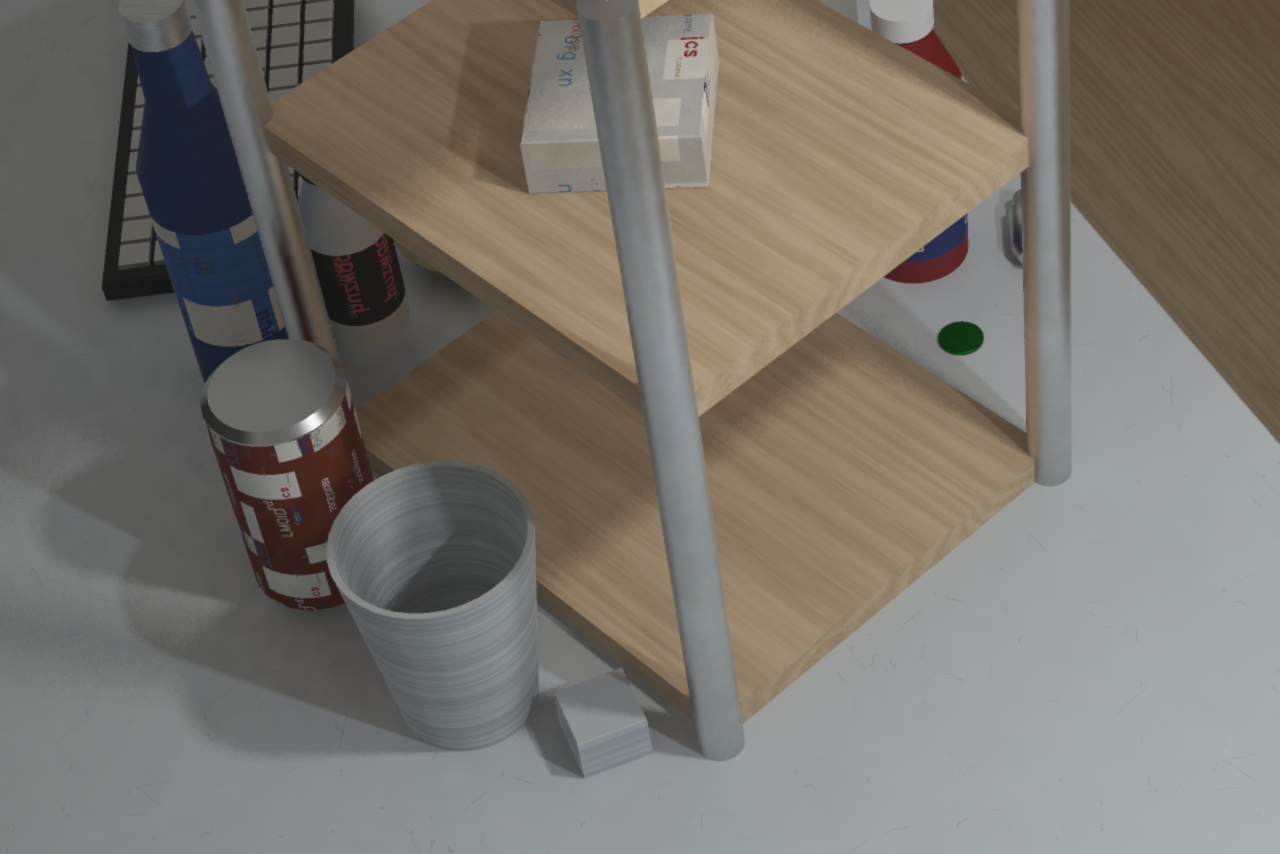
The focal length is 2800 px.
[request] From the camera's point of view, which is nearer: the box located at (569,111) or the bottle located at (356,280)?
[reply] the box
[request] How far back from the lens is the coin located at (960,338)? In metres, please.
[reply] approx. 1.39 m
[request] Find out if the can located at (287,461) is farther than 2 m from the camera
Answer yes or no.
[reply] no
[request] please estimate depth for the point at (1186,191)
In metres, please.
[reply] approx. 2.81 m
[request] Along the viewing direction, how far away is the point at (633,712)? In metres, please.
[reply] approx. 1.22 m
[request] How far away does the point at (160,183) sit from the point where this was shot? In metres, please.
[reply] approx. 1.32 m
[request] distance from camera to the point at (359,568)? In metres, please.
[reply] approx. 1.22 m
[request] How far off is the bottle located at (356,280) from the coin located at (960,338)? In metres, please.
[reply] approx. 0.30 m
